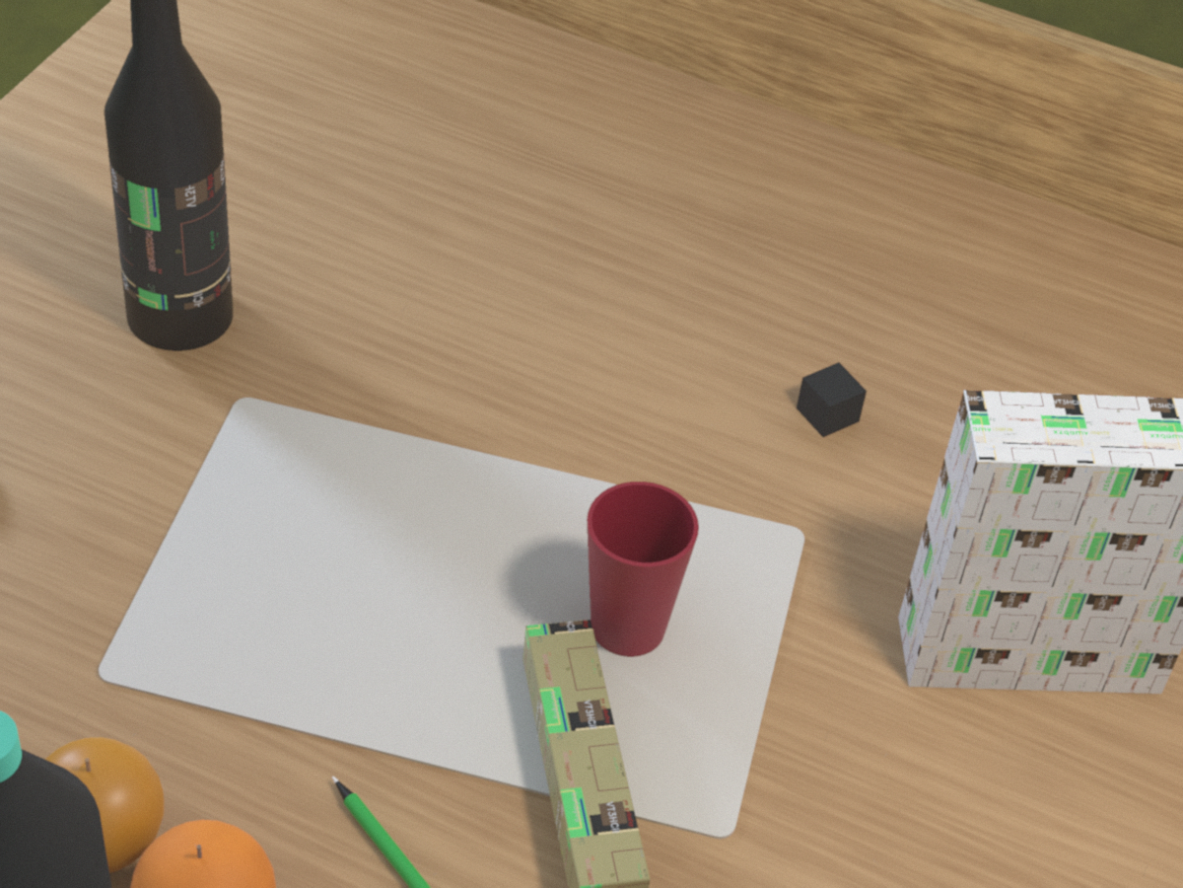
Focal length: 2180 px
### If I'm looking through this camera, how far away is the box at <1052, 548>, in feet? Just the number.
4.2

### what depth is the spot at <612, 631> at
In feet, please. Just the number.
4.5

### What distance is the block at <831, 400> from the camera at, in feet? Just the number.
5.0

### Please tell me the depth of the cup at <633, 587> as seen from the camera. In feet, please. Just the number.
4.3

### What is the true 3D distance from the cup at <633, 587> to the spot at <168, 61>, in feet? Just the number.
1.5

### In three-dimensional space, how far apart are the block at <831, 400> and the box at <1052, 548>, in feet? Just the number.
0.9

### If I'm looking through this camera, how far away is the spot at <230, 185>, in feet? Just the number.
5.5

